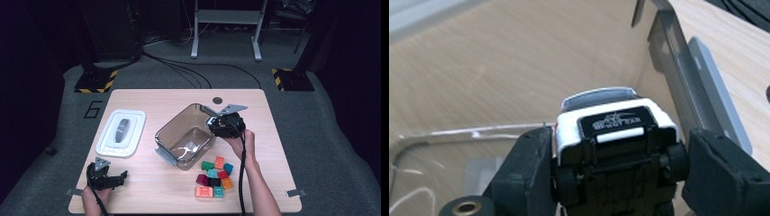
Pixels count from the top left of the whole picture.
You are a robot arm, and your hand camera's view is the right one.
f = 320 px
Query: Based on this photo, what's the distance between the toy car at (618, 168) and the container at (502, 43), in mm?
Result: approx. 162 mm
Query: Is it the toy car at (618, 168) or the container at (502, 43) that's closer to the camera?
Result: the toy car
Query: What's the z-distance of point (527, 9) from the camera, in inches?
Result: approx. 8.2 in
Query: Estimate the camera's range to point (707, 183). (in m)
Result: approx. 0.083 m
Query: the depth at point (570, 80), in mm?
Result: approx. 253 mm
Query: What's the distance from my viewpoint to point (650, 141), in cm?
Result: approx. 9.5 cm
